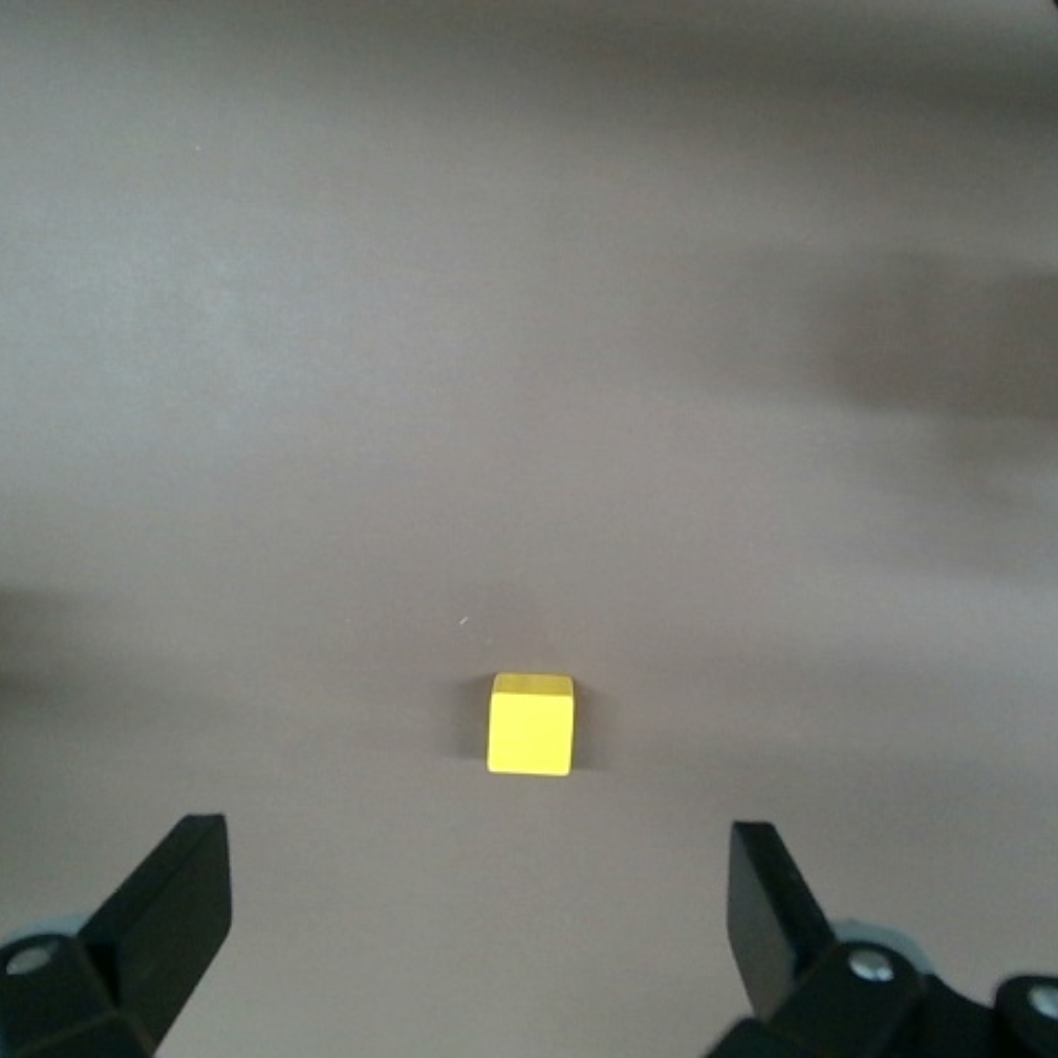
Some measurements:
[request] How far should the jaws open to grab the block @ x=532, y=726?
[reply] It measures about 5.1 centimeters.
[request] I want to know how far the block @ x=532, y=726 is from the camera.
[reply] Around 50.7 centimeters.
